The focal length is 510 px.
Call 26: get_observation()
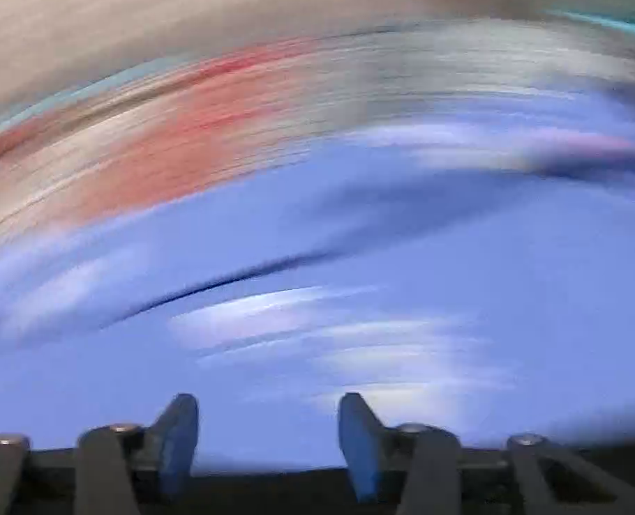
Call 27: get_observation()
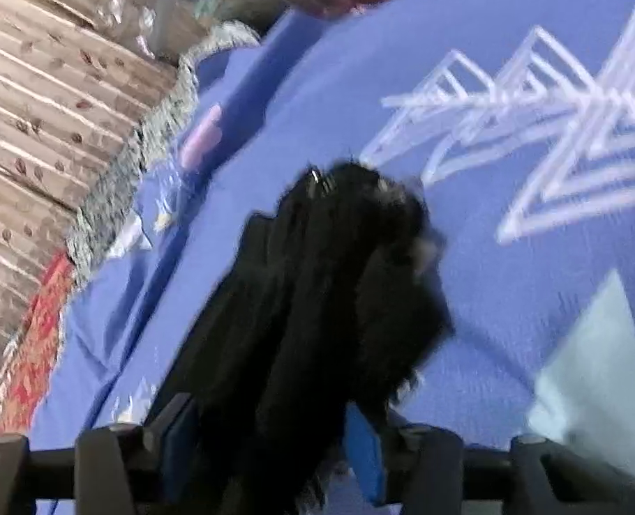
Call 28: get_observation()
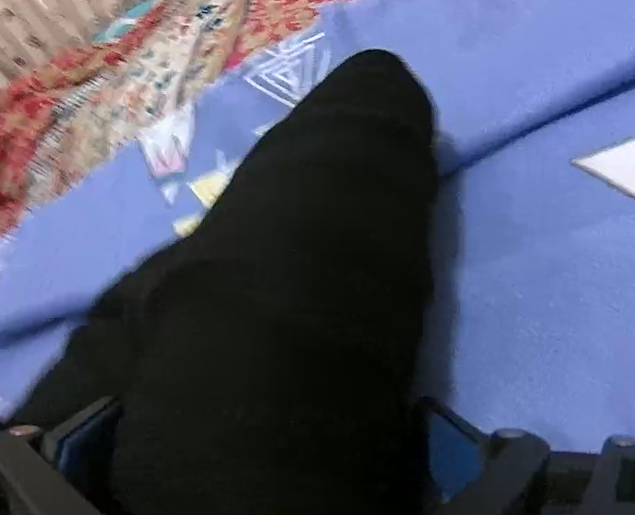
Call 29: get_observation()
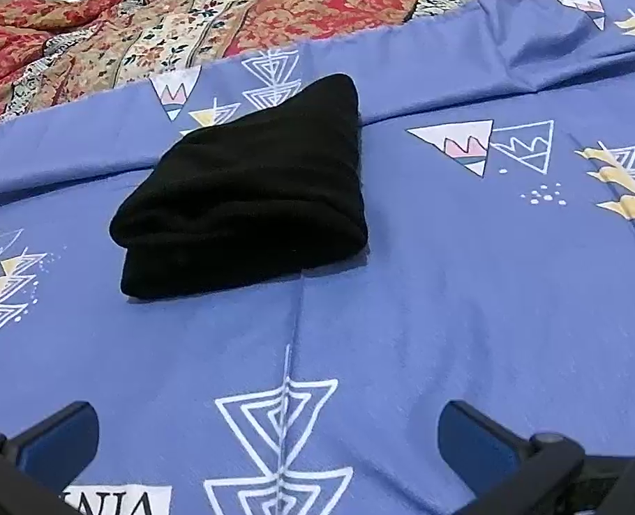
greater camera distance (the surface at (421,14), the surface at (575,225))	the surface at (421,14)
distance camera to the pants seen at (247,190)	36.2 cm
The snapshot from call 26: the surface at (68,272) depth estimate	66.1 cm
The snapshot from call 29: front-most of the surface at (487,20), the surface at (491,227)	the surface at (491,227)
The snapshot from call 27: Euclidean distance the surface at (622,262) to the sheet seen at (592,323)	1.4 cm
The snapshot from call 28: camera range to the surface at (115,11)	110.0 cm
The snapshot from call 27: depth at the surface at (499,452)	8.5 cm
